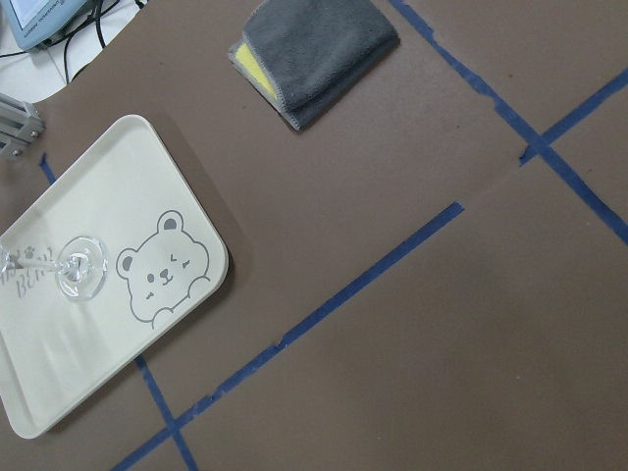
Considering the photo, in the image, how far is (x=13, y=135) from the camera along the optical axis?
0.519 meters

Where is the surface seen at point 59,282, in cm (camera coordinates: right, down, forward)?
(-27.7, 5.2, 49.1)

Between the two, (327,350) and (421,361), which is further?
(327,350)

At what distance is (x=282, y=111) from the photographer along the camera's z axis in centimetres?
41.0

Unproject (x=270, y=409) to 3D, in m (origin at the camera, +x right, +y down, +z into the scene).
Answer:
(-0.038, 0.150, 0.386)

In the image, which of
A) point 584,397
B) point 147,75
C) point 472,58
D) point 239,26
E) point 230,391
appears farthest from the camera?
point 147,75

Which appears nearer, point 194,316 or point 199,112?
point 194,316

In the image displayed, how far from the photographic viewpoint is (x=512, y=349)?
32.7cm

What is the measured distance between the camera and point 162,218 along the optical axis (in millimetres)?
457

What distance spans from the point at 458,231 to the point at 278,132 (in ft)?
0.616

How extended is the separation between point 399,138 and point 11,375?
48.3cm

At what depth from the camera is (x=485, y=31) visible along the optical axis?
0.369 m

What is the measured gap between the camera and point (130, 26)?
51.8 cm

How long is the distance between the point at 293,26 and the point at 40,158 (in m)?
0.341

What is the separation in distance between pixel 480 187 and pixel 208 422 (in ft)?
1.008

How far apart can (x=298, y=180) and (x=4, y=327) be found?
387 mm

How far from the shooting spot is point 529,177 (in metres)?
0.340

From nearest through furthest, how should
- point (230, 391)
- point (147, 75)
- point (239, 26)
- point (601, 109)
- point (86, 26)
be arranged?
1. point (601, 109)
2. point (230, 391)
3. point (239, 26)
4. point (147, 75)
5. point (86, 26)

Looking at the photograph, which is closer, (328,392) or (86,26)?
(328,392)

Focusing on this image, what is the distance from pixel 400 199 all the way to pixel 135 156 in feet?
0.943

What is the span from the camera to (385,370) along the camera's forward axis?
0.357 meters

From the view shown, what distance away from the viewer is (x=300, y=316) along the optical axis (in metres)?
0.389

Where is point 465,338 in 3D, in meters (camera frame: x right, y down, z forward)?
(0.112, 0.078, 0.339)
